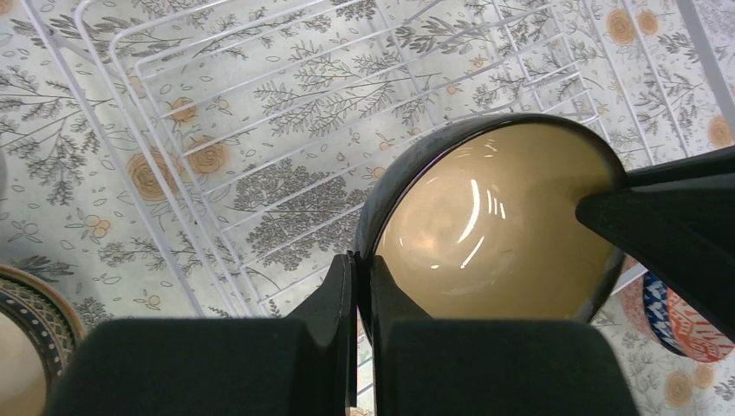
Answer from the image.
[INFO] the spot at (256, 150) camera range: 30 centimeters.
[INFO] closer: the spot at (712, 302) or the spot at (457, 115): The spot at (712, 302).
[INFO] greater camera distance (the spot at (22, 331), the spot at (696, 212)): The spot at (22, 331).
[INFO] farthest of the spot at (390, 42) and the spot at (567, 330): The spot at (390, 42).
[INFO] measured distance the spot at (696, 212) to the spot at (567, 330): 14 centimeters.
